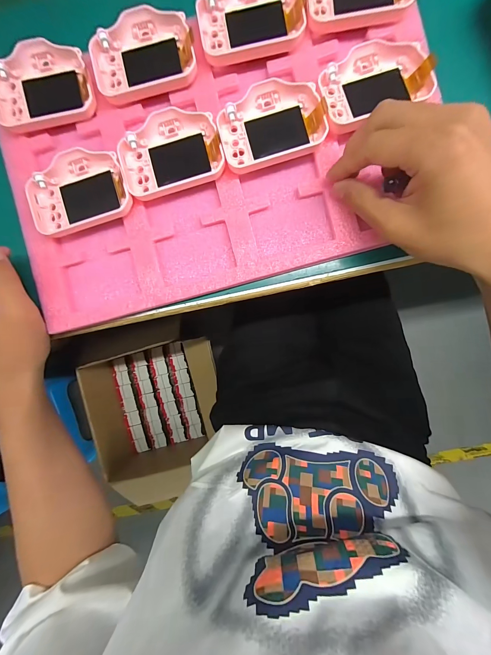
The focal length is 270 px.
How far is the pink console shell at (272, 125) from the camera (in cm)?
22.3
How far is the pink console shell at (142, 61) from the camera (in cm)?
22.8
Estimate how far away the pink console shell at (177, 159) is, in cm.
22.7
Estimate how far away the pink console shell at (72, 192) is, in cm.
23.2
